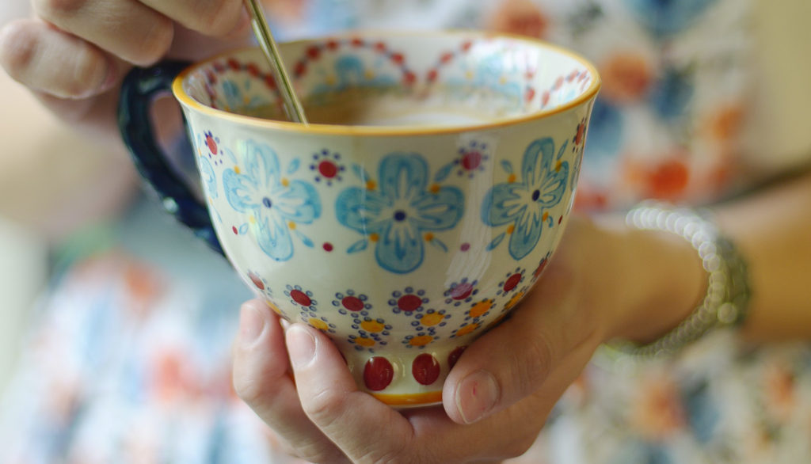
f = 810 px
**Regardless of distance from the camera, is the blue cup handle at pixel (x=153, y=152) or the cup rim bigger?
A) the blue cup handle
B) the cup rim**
B

